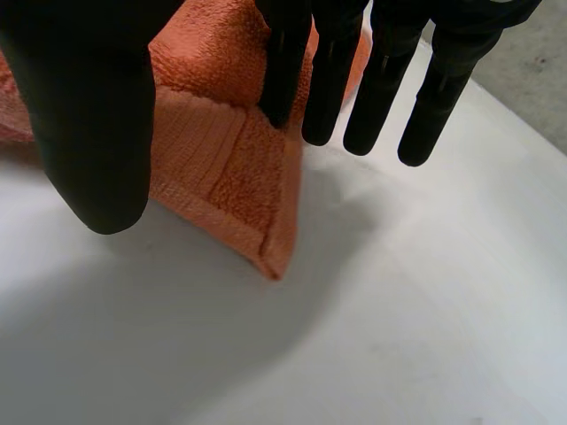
> Estimate how far from the lens pixel column 471, row 134 is.
Somewhere near 367 mm.
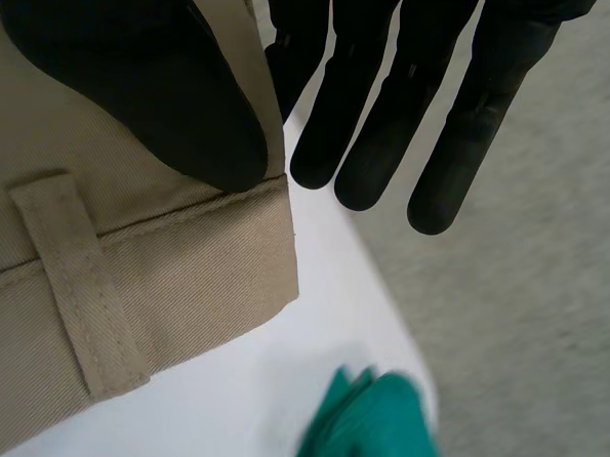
> Estimate how far from the lens pixel column 580, row 360 is.
Somewhere near 575 mm.
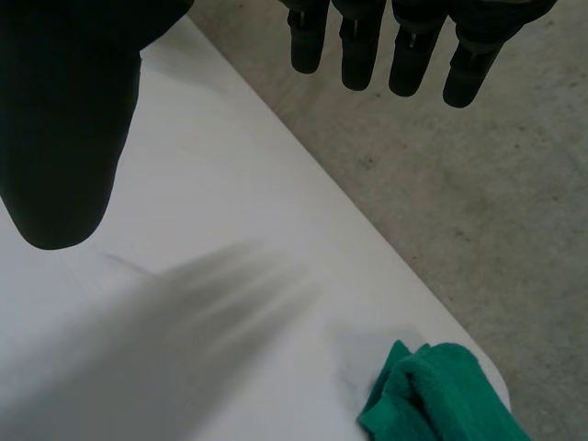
> Estimate how far from the lens pixel column 503, row 379 is.
Somewhere near 627 mm.
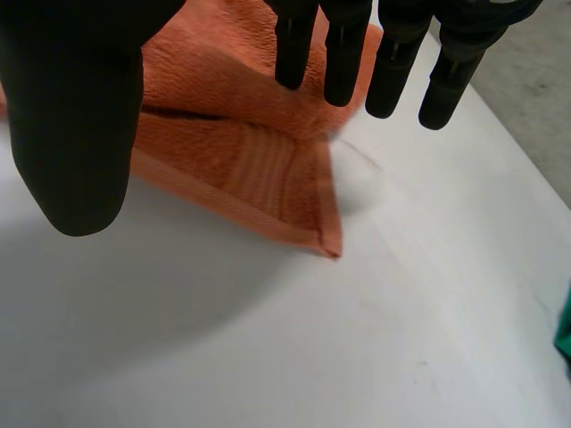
> Estimate how far from the lens pixel column 362, row 180 is.
Somewhere near 241 mm.
